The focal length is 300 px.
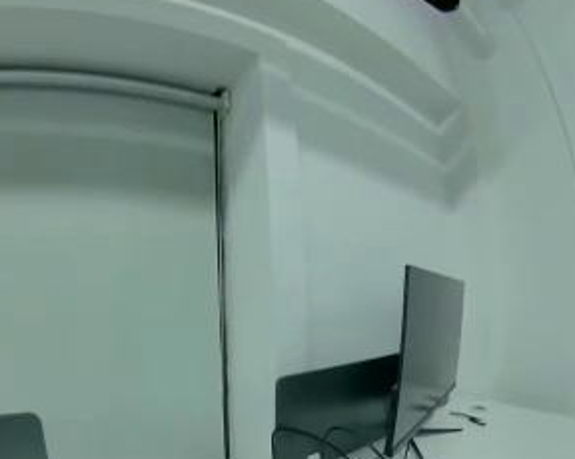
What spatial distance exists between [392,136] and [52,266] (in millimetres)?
1136

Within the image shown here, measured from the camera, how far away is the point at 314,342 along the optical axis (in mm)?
706

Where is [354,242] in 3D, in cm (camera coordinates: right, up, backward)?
(18.9, -3.3, -87.3)

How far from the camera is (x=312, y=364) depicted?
27.08 inches

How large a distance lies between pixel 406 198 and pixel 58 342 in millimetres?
1148

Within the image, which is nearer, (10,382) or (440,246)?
(10,382)

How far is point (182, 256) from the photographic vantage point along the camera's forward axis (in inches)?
29.64

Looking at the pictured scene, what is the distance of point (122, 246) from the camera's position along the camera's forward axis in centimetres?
66.7

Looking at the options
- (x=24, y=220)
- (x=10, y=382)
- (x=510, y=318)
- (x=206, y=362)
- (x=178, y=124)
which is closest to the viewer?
(x=10, y=382)

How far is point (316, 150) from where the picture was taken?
2.812ft

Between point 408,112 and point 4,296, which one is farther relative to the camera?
point 408,112

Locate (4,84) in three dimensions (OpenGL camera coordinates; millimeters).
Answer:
(-671, 430, -576)

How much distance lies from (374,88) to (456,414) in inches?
46.58

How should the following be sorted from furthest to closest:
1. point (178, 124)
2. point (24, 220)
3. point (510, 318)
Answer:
point (510, 318) > point (178, 124) > point (24, 220)

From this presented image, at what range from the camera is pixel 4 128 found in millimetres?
562

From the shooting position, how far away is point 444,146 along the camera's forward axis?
55.23 inches

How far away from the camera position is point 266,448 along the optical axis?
22.21 inches

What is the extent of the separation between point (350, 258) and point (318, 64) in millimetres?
612

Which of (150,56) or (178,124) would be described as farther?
(178,124)

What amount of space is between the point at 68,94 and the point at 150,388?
0.797 meters

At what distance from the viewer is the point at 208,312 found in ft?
2.480

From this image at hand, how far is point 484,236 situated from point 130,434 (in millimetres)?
1486

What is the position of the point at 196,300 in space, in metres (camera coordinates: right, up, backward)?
(-0.235, -0.178, -0.744)
